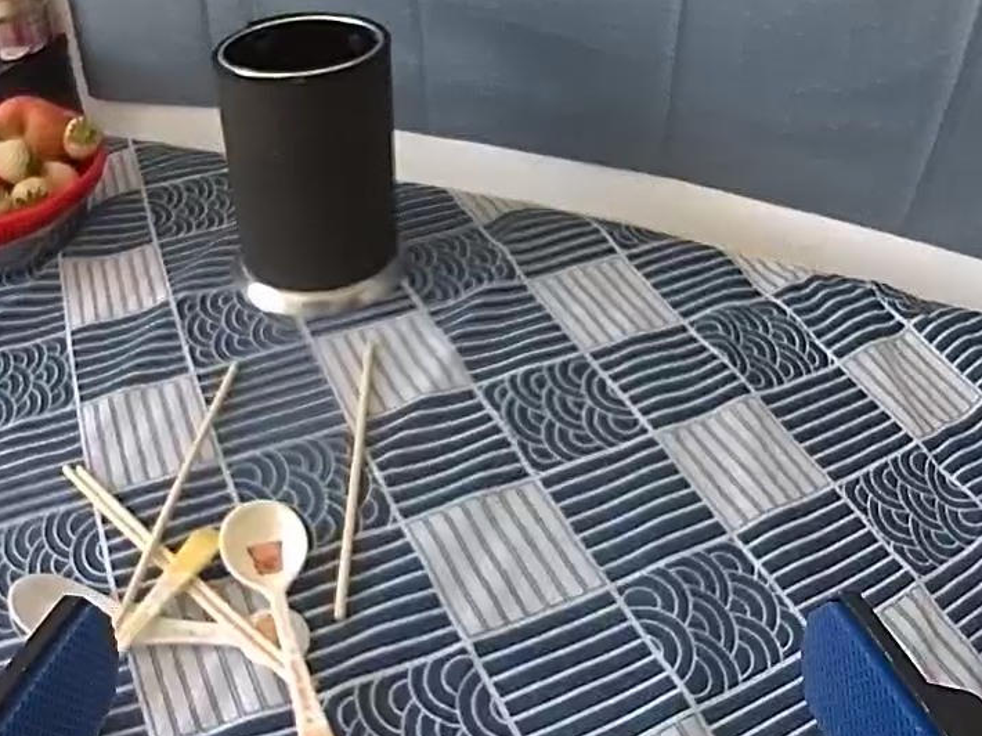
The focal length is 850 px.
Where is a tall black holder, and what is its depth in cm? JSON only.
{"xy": [309, 122], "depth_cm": 45.2}
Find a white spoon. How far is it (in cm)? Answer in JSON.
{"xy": [262, 541], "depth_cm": 39.9}
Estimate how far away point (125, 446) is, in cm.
45.0
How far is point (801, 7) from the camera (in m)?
0.502
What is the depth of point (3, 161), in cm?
52.5
